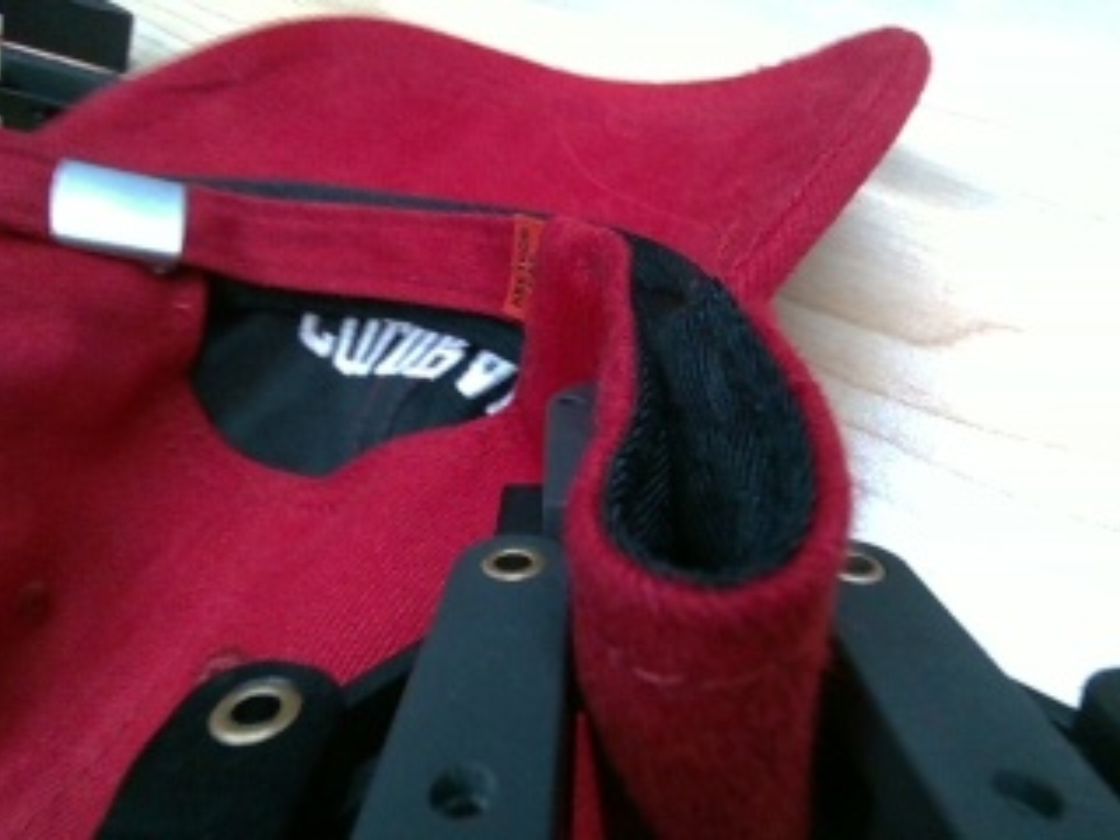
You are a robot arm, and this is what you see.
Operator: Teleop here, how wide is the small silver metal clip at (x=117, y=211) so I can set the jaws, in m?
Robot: 0.018 meters, roughly.
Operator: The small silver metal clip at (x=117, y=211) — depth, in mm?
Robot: About 156 millimeters.
